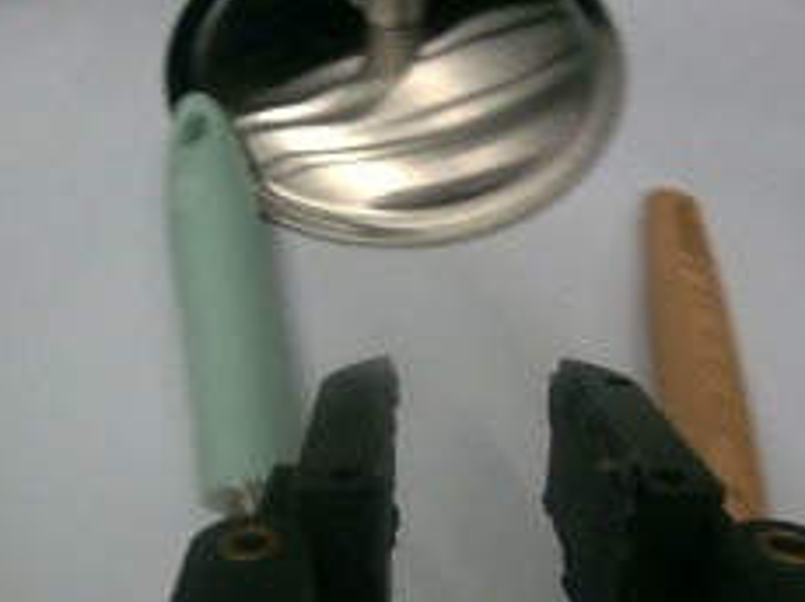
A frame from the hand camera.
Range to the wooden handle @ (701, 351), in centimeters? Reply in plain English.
Looking through the camera, the wooden handle @ (701, 351) is about 18.1 centimeters away.

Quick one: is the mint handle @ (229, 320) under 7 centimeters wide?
yes

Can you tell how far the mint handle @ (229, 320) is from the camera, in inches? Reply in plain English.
From the viewpoint of this photo, the mint handle @ (229, 320) is 7.5 inches away.

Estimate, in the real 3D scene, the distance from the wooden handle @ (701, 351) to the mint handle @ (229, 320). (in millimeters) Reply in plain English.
A straight line from the wooden handle @ (701, 351) to the mint handle @ (229, 320) would be 115 millimeters long.

